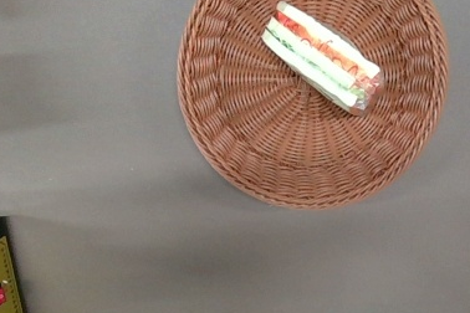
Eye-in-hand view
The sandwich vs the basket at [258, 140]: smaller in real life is the sandwich.
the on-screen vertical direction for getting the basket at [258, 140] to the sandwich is up
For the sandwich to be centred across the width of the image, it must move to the left.
